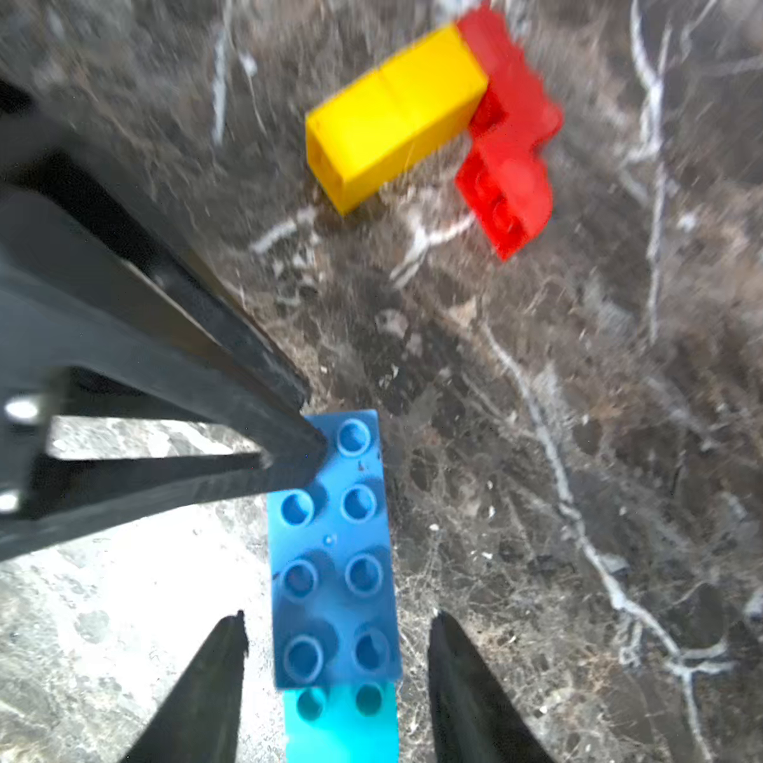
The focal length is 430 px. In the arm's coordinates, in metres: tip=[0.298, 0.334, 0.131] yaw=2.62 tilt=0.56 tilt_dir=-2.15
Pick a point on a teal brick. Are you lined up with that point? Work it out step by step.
Teal brick: pixel (342, 725)
Going straight down, the gripper lands at: (329, 621)
Error right in the image: about 0.004 m
Error up in the image: about -0.023 m
Image right, in the arm's axes = (cos(yaw), sin(yaw)) = (cos(2.62), sin(2.62)) = (-0.867, 0.498)
Image up, in the arm's axes = (-sin(yaw), cos(yaw)) = (-0.498, -0.867)
Move = error right * image right + error up * image up = 0.004 * (-0.867, 0.498) + (-0.023) * (-0.498, -0.867) = (0.008, 0.022) m
New position = tip + move = (0.298, 0.334) + (0.008, 0.022) = (0.306, 0.356) m
Distance to move = sqrt(0.008^2 + 0.022^2) = 0.023 m
Lined up (within 0.02 m)? 0.023 >= 0.02, so no
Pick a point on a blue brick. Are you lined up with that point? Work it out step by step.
Blue brick: pixel (330, 548)
Going straight down, the gripper lands at: (329, 621)
Error right in the image: about 0.000 m
Error up in the image: about 0.015 m
Image right, in the arm's axes = (cos(yaw), sin(yaw)) = (cos(2.62), sin(2.62)) = (-0.867, 0.498)
Image up, in the arm's axes = (-sin(yaw), cos(yaw)) = (-0.498, -0.867)
Move = error right * image right + error up * image up = 0.000 * (-0.867, 0.498) + 0.015 * (-0.498, -0.867) = (-0.007, -0.013) m
New position = tip + move = (0.298, 0.334) + (-0.007, -0.013) = (0.291, 0.321) m
Distance to move = sqrt((-0.007)^2 + (-0.013)^2) = 0.015 m
Lined up (within 0.02 m)? 0.015 < 0.02, so yes
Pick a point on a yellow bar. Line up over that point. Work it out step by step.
Yellow bar: pixel (391, 119)
Going straight down, the gripper lands at: (329, 621)
Error right in the image: about 0.028 m
Error up in the image: about 0.170 m
Image right, in the arm's axes = (cos(yaw), sin(yaw)) = (cos(2.62), sin(2.62)) = (-0.867, 0.498)
Image up, in the arm's axes = (-sin(yaw), cos(yaw)) = (-0.498, -0.867)
Move = error right * image right + error up * image up = 0.028 * (-0.867, 0.498) + 0.170 * (-0.498, -0.867) = (-0.109, -0.133) m
New position = tip + move = (0.298, 0.334) + (-0.109, -0.133) = (0.189, 0.201) m
Distance to move = sqrt((-0.109)^2 + (-0.133)^2) = 0.172 m
Lined up before moving (within 0.02 m)? 0.172 >= 0.02, so no
